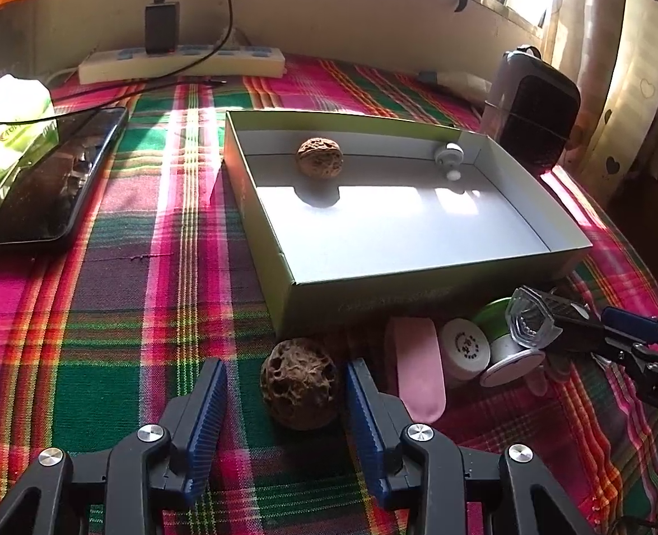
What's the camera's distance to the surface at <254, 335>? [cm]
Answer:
14.0 cm
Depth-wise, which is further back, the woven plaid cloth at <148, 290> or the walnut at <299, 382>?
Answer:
the woven plaid cloth
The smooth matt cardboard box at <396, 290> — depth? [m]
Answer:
0.140 m
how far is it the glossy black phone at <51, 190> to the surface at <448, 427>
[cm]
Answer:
24.8 cm
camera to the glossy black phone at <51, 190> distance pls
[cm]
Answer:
15.5 cm
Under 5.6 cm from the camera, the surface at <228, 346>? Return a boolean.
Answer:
false
